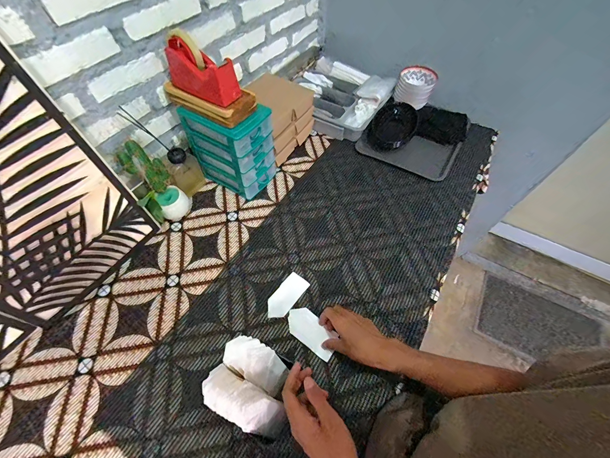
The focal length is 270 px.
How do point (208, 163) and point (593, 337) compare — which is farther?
point (593, 337)

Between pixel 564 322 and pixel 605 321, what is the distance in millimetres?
173

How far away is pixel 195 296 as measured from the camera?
59.8 cm

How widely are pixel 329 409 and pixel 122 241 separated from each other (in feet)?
1.860

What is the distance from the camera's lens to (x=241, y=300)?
0.596 m

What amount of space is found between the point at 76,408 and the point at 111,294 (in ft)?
0.700

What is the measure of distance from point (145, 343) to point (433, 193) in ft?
2.575

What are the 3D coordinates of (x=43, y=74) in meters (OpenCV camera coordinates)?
(-0.426, -0.252, 0.438)

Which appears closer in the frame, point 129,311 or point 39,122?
point 39,122

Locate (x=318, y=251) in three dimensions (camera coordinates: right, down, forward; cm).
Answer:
(3.4, 5.5, 66.1)

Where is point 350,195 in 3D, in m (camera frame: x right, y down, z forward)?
(0.129, -0.094, 0.758)

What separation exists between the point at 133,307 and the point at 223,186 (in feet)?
1.216

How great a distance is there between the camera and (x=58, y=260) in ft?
1.736

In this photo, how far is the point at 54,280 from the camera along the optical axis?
0.538 m

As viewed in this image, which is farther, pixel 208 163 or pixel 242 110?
pixel 208 163

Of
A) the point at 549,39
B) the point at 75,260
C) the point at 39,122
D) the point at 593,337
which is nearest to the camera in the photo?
the point at 39,122

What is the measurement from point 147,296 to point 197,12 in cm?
65.0

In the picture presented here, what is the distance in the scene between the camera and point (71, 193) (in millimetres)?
509

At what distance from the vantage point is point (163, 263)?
2.103ft

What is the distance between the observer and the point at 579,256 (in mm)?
1379

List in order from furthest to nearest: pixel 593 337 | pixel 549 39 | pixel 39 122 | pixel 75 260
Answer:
pixel 593 337 > pixel 549 39 > pixel 75 260 > pixel 39 122

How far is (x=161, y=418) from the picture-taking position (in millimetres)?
477

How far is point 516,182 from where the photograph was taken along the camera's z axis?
1.144 meters
